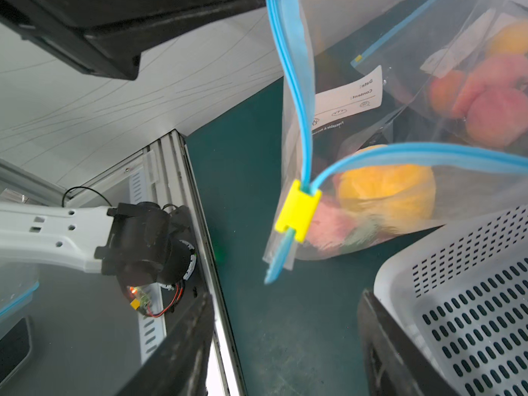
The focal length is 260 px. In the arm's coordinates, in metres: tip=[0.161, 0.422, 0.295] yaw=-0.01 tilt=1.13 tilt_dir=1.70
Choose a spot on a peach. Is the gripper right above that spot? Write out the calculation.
Peach: at (501, 114)
Going straight down, the gripper lands at: (346, 351)
Offset right in the image ≈ 0.240 m
Offset up in the image ≈ 0.235 m
Image right, in the arm's axes = (cos(yaw), sin(yaw)) = (cos(-0.01), sin(-0.01)) = (1.000, -0.010)
Image up, in the arm's axes = (-sin(yaw), cos(yaw)) = (0.010, 1.000)
Move = offset right · image right + offset up · image up = 0.240 · (1.000, -0.010) + 0.235 · (0.010, 1.000) = (0.242, 0.233) m
Goal = tip + move = (0.161, 0.422) + (0.242, 0.233) = (0.403, 0.655) m
Length of the move = √(0.242² + 0.233²) = 0.336 m
Lined up (within 0.02 m)? 0.336 ≥ 0.02, so no
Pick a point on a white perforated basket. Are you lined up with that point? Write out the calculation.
White perforated basket: at (509, 295)
Going straight down, the gripper lands at: (346, 351)
Offset right in the image ≈ 0.188 m
Offset up in the image ≈ 0.047 m
Image right, in the arm's axes = (cos(yaw), sin(yaw)) = (cos(-0.01), sin(-0.01)) = (1.000, -0.010)
Image up, in the arm's axes = (-sin(yaw), cos(yaw)) = (0.010, 1.000)
Move = offset right · image right + offset up · image up = 0.188 · (1.000, -0.010) + 0.047 · (0.010, 1.000) = (0.188, 0.045) m
Goal = tip + move = (0.161, 0.422) + (0.188, 0.045) = (0.349, 0.467) m
Length of the move = √(0.188² + 0.045²) = 0.193 m
Lined up (within 0.02 m)? 0.193 ≥ 0.02, so no
